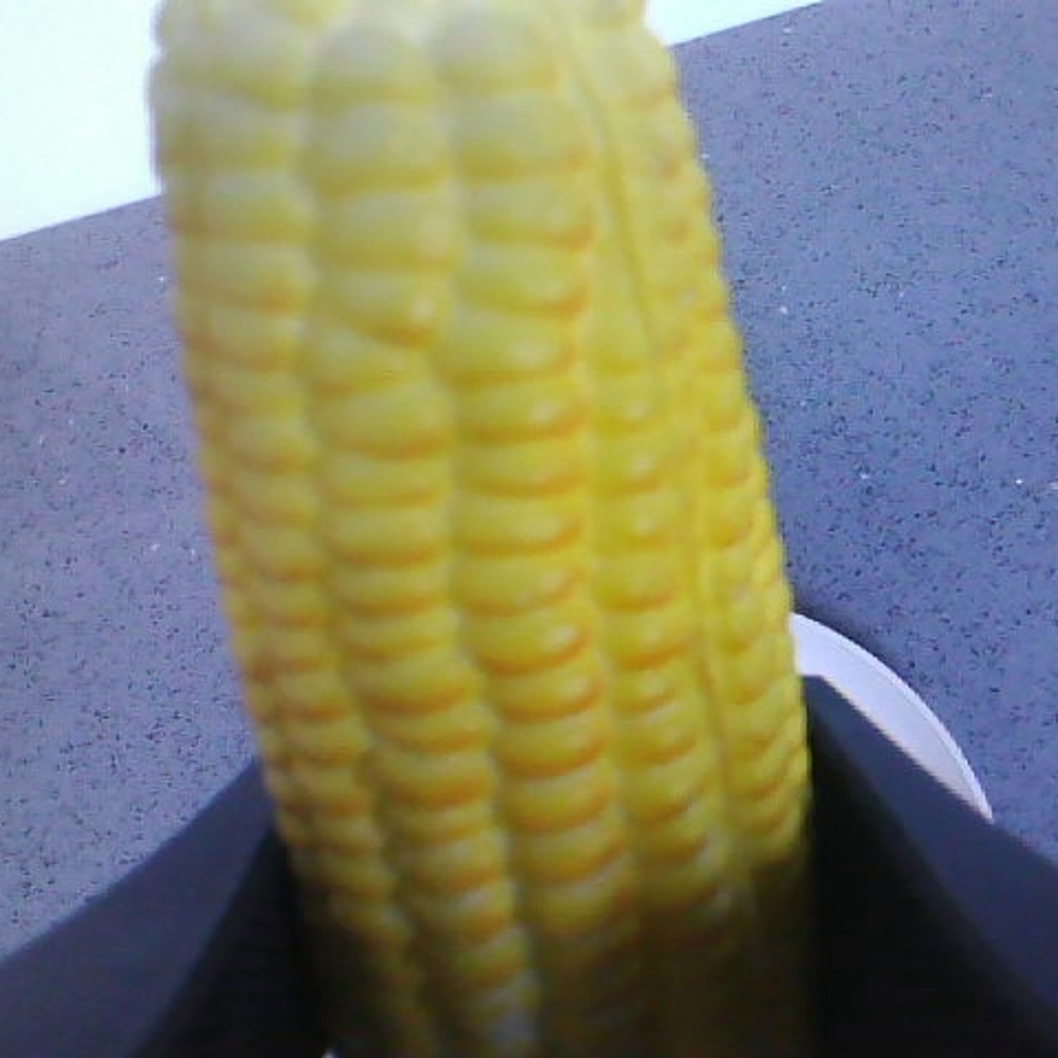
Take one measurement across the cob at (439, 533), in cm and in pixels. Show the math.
Real size ≈ 4.4 cm
Endpoints: (219, 570), (765, 479)
Apparent size = √((765 - 219)² + (570 - 479)²) = 554 px
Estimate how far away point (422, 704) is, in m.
0.079
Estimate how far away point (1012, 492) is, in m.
0.415
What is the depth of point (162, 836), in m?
0.410
